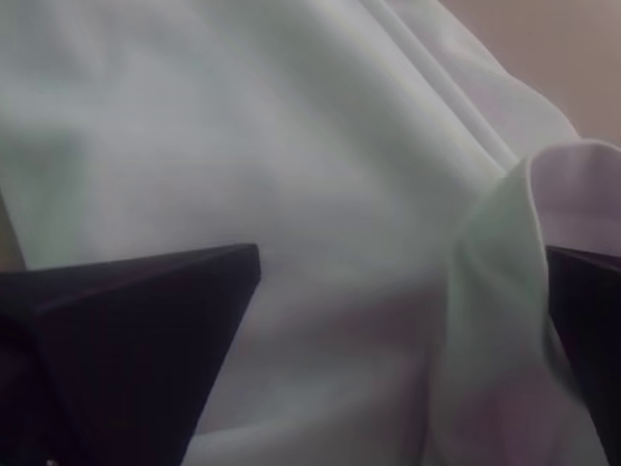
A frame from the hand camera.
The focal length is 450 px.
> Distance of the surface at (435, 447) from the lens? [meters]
0.115
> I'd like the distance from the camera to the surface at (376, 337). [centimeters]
12.2
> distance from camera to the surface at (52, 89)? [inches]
5.8
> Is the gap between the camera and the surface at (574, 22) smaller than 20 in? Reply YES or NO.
YES
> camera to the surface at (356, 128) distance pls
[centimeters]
14.3
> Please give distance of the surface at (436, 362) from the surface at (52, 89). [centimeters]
16.3
